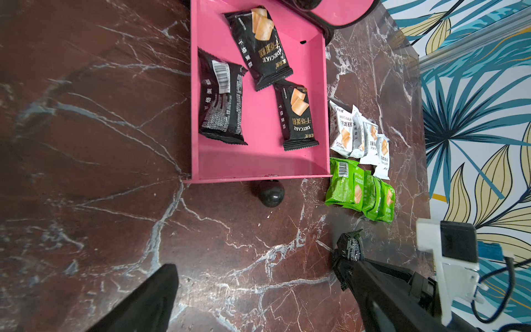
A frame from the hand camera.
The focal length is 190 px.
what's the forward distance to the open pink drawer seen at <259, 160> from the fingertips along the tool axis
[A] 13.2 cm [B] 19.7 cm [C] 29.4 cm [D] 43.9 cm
A
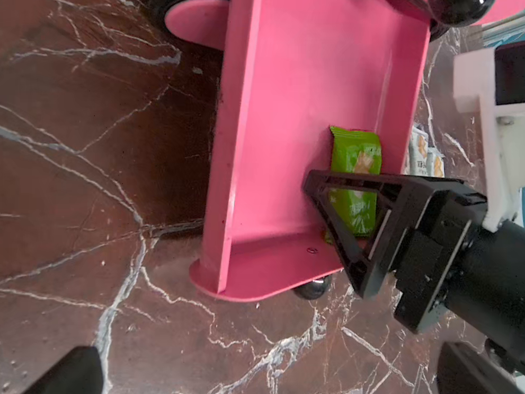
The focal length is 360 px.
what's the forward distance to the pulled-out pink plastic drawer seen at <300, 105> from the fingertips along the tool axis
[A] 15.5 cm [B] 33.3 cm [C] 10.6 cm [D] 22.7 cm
A
